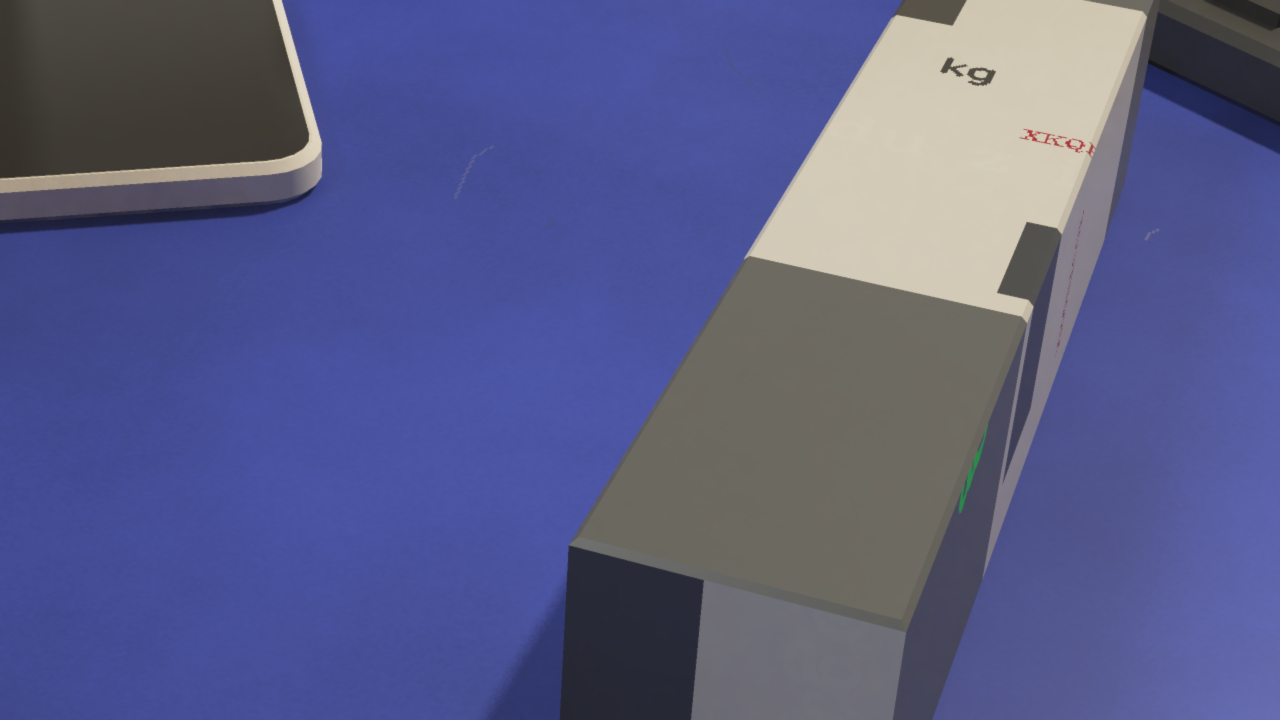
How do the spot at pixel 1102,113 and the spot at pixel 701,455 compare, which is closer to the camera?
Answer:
the spot at pixel 701,455
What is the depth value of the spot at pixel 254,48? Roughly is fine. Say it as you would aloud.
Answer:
four hundred twenty-four millimetres
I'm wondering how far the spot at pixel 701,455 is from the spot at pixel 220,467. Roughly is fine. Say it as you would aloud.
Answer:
ninety-three millimetres
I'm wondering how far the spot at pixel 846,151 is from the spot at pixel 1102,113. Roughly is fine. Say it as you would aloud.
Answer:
forty-two millimetres
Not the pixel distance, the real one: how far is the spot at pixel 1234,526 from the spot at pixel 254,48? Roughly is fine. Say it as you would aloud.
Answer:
one hundred ninety-five millimetres
